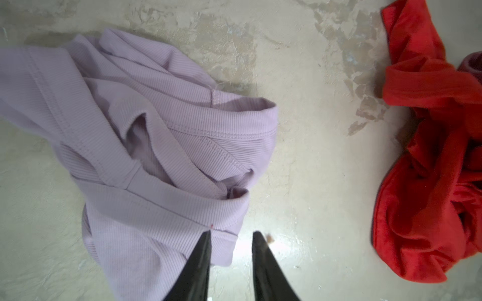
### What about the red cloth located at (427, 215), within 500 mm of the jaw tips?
yes

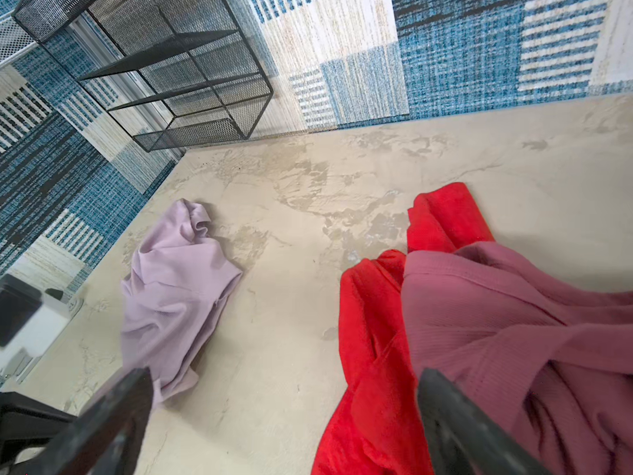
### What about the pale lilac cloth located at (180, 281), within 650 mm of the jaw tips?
yes

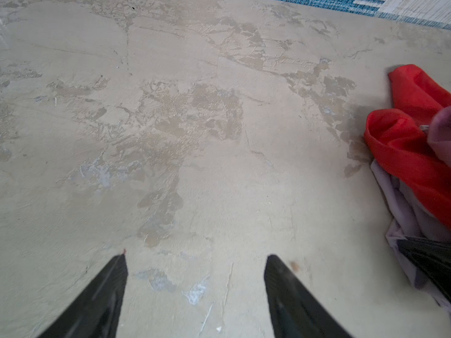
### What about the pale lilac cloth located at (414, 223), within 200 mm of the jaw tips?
no

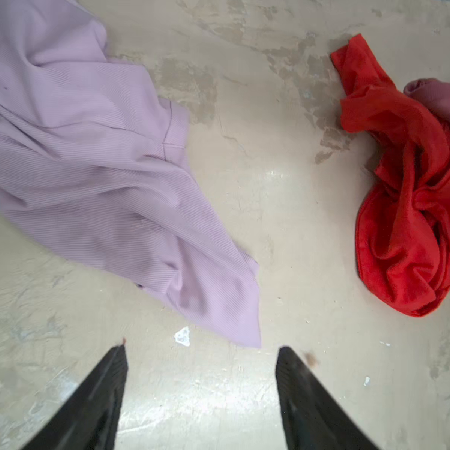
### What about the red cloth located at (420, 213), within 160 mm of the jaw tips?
no

